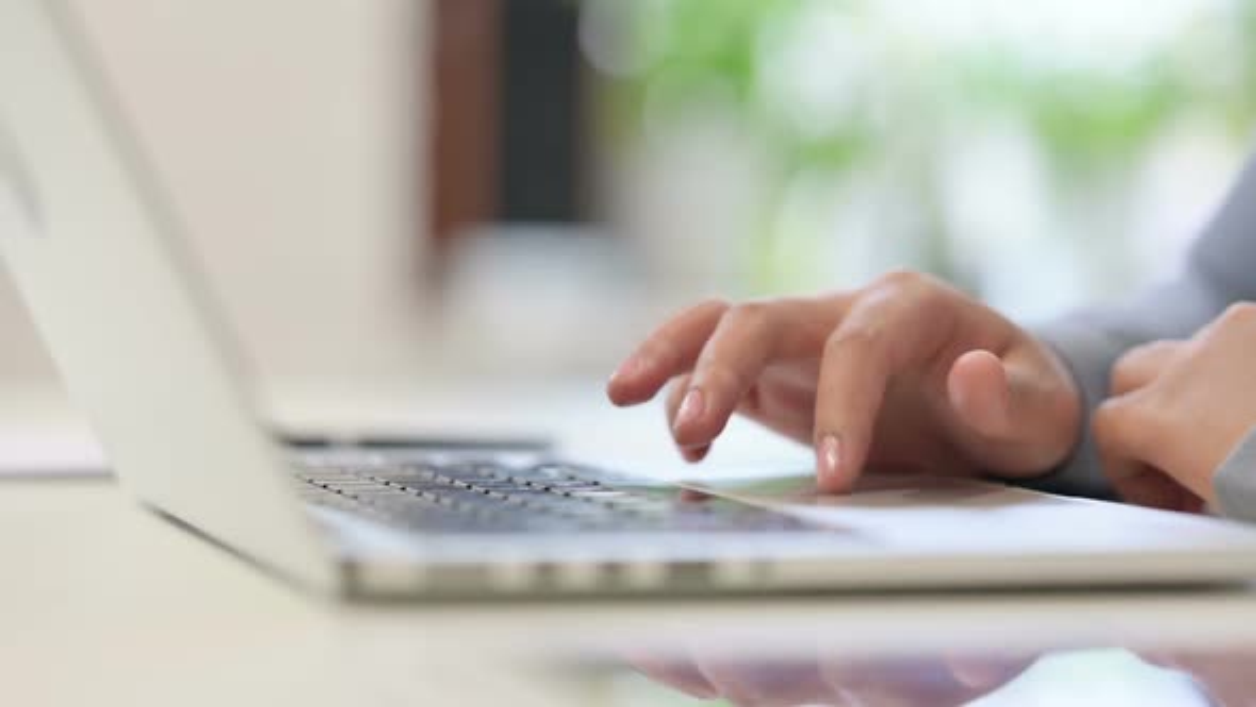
The distance separating the laptop keyboard near x=522, y=501 and the shirt cuff near x=1093, y=390 is roughly 25.5 centimetres.
The shirt cuff near x=1093, y=390 appears at a camera distance of 85.6 centimetres.
